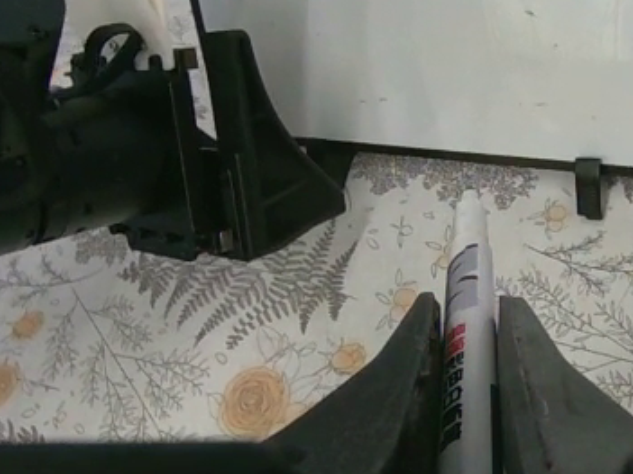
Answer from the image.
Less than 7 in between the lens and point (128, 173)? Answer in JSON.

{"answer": false}

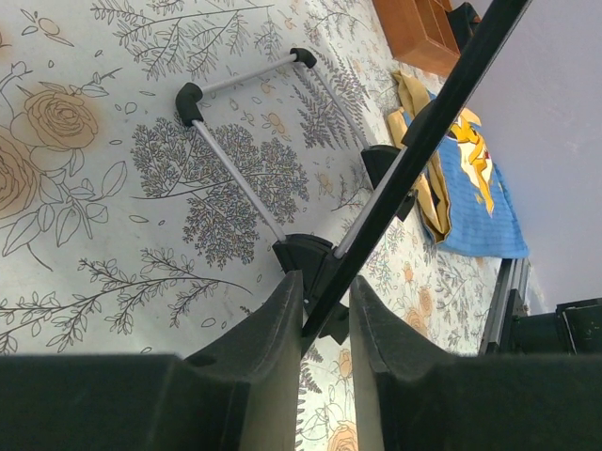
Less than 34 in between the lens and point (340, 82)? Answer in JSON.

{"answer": true}

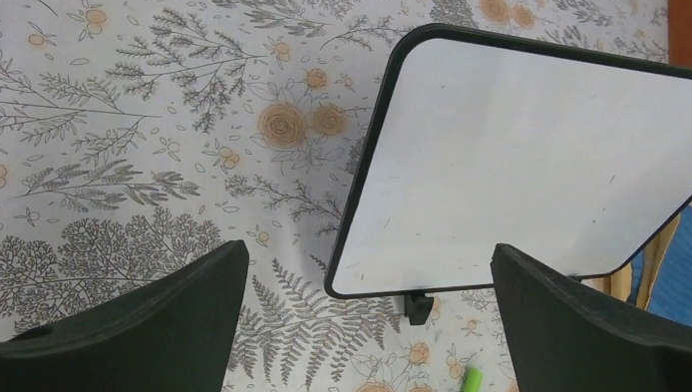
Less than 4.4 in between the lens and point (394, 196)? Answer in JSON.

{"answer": false}

